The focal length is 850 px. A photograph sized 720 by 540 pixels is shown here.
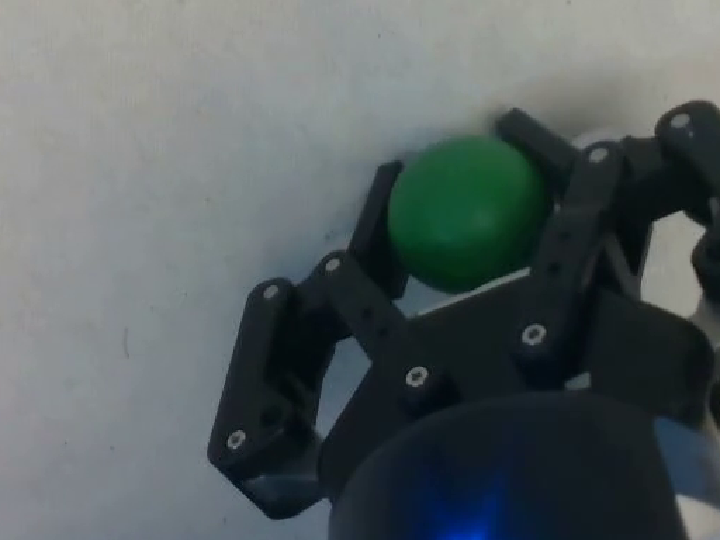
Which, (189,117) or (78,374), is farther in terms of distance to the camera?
(78,374)

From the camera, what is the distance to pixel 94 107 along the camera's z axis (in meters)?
0.25

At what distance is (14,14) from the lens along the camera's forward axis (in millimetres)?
229

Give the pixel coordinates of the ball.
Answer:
(467, 213)

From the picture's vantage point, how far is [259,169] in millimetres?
260

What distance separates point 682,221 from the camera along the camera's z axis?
0.28m

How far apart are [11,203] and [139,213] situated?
38mm

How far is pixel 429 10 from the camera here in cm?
23.4

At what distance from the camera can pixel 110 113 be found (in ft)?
0.81

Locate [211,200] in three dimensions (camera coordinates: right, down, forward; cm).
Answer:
(-4.6, -2.2, 26.6)

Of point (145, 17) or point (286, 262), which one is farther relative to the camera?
point (286, 262)

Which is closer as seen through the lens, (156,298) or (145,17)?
(145,17)

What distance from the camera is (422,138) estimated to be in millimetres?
256

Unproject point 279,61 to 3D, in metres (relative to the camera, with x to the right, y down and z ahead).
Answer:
(-0.023, -0.058, 0.240)

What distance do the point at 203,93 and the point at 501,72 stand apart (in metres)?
0.09

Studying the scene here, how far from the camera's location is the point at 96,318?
29.1 centimetres

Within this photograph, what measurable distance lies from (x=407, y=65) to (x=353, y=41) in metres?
0.02

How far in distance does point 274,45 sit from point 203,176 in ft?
0.15
